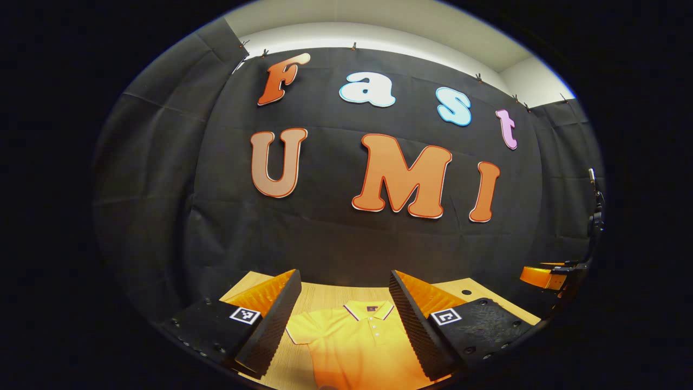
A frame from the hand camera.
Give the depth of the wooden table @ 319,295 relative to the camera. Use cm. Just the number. 55
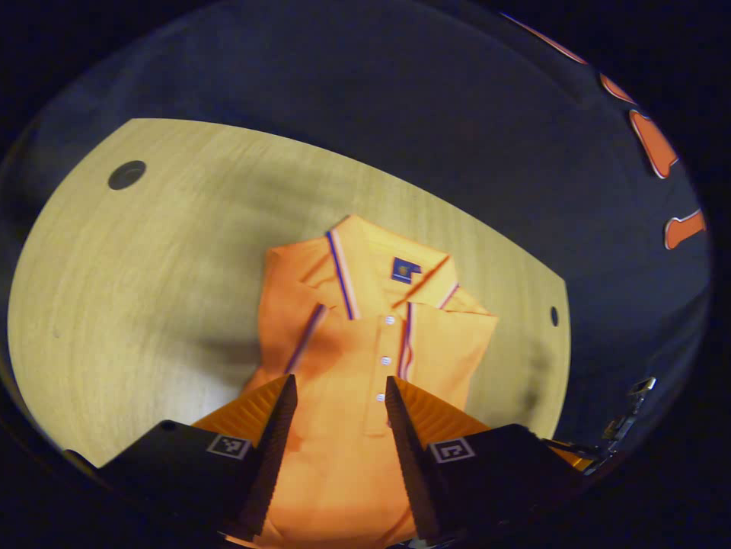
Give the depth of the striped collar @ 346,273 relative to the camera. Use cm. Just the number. 25
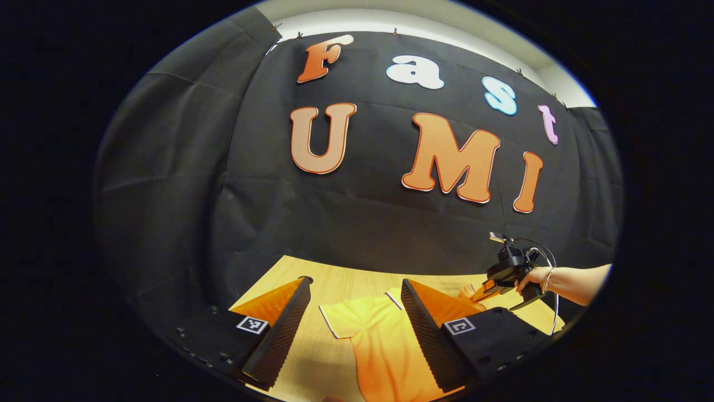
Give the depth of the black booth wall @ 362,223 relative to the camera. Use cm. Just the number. 67
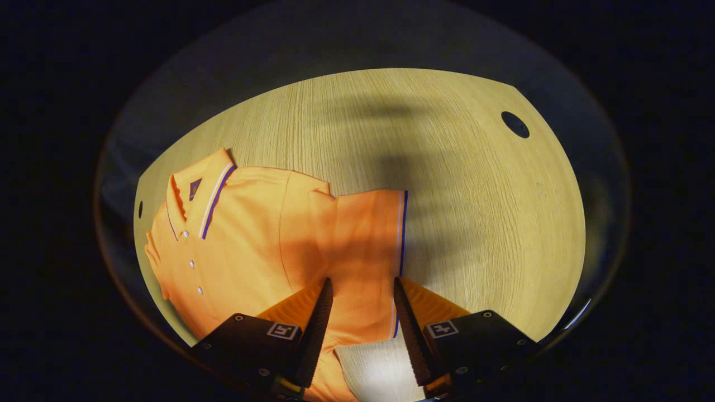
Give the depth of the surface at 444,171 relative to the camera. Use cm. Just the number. 16
